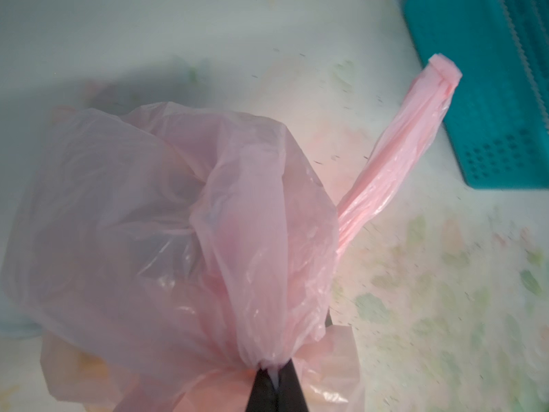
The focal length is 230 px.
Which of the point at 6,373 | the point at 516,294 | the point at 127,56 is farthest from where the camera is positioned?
the point at 516,294

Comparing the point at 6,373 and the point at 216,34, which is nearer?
the point at 6,373

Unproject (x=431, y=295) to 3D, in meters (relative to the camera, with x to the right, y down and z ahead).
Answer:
(0.208, 0.111, 0.297)

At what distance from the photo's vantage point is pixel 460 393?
28.6cm

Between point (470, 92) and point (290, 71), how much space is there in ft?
0.744

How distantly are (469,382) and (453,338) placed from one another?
0.062 metres

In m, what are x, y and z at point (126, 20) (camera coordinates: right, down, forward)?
(-0.156, -0.181, 0.259)

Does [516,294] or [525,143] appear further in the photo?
[516,294]

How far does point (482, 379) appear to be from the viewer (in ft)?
0.980

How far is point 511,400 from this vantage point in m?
0.306

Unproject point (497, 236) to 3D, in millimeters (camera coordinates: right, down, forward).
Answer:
(336, 44, 346)

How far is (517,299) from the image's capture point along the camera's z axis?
33.8 cm

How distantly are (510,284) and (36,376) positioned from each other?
0.576 metres

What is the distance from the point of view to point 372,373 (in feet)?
0.847

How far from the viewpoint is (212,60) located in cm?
27.5

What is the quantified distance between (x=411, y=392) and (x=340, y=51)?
16.44 inches

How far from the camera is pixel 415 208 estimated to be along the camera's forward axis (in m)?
0.313

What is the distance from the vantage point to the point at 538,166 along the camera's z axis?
0.253m

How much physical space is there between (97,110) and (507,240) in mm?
557

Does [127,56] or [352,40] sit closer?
[127,56]

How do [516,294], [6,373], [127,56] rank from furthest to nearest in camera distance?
[516,294] > [127,56] > [6,373]

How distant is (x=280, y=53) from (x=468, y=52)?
0.225m

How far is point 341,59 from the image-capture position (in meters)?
0.323
